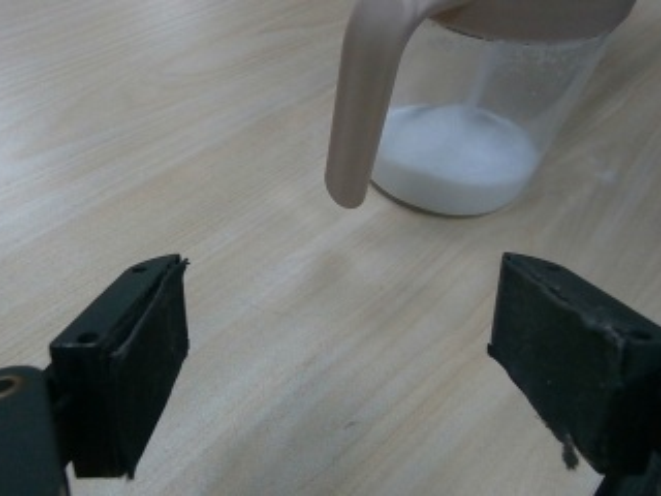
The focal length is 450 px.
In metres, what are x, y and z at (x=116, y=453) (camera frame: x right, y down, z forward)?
(-0.033, 0.031, 0.066)

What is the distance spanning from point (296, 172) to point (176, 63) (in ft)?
0.374

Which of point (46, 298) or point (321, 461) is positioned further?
point (46, 298)

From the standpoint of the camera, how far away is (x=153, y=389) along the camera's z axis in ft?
0.256

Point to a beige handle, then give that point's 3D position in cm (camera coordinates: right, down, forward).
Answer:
[366, 98], at (1.0, -4.2, 12.7)

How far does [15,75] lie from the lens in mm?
235

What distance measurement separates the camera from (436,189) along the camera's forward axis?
0.587 feet

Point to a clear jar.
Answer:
[476,114]

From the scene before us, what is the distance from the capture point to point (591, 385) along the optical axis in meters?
0.070

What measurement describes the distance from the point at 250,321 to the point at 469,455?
0.080 metres

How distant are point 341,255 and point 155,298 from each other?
0.102 metres

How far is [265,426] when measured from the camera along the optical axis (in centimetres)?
13.3

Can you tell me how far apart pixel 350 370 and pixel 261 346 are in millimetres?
30

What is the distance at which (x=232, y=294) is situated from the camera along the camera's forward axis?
0.161 metres

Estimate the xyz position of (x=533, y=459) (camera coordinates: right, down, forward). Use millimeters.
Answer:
(59, 62, 133)

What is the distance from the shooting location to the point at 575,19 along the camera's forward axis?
12.3 centimetres

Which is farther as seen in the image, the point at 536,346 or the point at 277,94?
the point at 277,94

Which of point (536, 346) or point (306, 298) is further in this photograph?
point (306, 298)

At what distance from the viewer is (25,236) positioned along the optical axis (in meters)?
0.170
